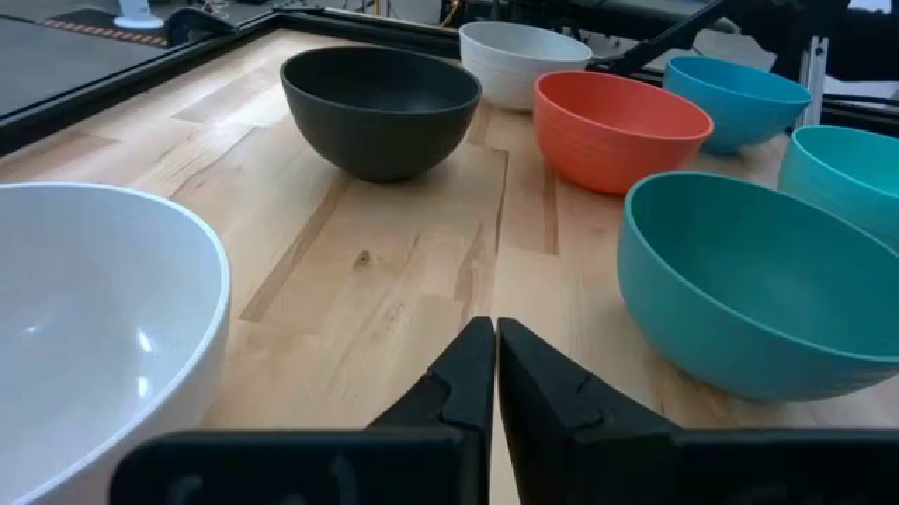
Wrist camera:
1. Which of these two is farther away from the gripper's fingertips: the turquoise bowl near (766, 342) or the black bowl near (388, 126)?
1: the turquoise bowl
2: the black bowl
2
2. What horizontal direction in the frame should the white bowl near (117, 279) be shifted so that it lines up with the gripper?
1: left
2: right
2
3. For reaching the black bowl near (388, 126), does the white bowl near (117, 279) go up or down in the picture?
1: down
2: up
2
